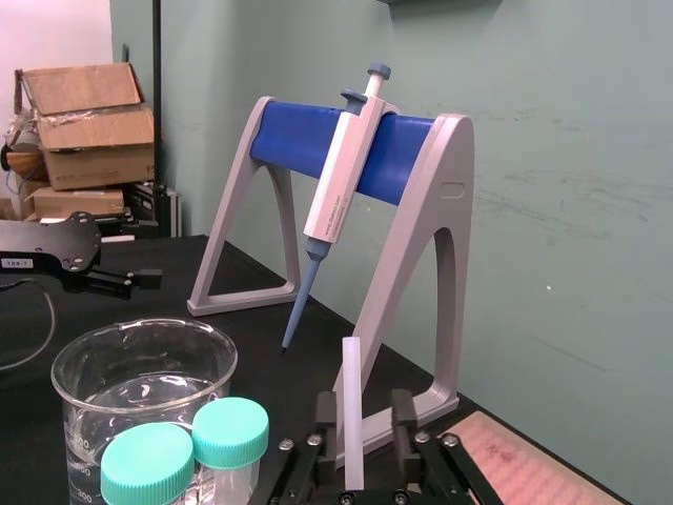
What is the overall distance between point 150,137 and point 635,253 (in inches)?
67.37

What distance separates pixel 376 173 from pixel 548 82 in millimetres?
423

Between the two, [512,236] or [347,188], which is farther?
[512,236]

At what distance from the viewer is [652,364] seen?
21.11 inches

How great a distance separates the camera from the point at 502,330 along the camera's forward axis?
69.1cm

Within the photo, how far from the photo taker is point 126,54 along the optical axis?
207.0cm

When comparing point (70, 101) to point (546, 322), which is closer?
point (546, 322)

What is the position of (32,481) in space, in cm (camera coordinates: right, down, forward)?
(-21.0, 15.1, 28.0)

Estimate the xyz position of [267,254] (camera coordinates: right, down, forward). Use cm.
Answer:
(-21.8, -1.5, 123.8)

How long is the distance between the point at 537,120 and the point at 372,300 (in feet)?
1.551

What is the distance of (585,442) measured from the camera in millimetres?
609

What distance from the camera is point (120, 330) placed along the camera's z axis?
259 millimetres

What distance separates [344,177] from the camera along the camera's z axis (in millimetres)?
327

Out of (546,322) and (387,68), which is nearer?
(387,68)

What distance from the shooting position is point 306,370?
0.439 m

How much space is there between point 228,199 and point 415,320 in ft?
1.579

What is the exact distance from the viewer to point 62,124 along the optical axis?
4.901ft

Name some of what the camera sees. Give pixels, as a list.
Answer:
- rod [352, 411]
